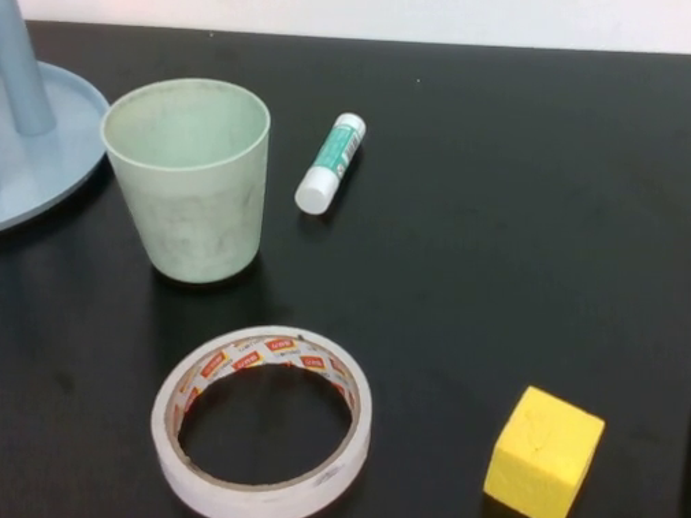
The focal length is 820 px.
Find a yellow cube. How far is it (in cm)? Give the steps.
Position in the image: (543, 458)
Edge pixels: (516, 511), (567, 402)
Span in the image = √((567 - 516)² + (511 - 402)²) = 120 px
Actual span ≈ 5.1 cm
Distance = focal length · actual span / span in the image = 820 · 5.1 / 120 = 34.9 cm
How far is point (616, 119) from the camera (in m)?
0.602
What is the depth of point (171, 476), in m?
0.340
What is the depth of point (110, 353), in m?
0.402
